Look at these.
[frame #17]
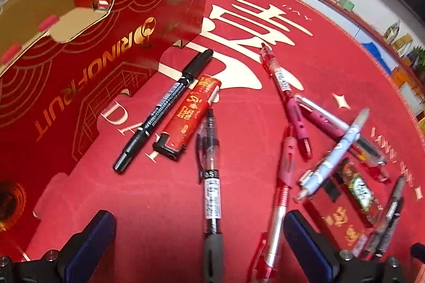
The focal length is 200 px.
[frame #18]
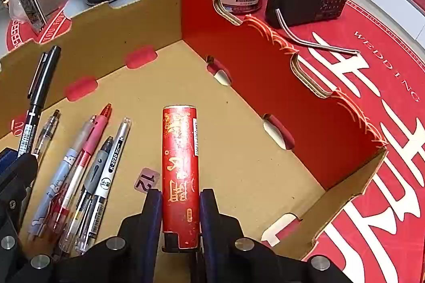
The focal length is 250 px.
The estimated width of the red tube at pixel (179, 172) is 1.9 cm.
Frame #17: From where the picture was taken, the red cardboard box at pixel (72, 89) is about 8.7 cm away.
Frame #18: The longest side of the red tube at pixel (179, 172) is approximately 7.6 cm.
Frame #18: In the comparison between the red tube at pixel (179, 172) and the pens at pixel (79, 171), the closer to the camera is the red tube.
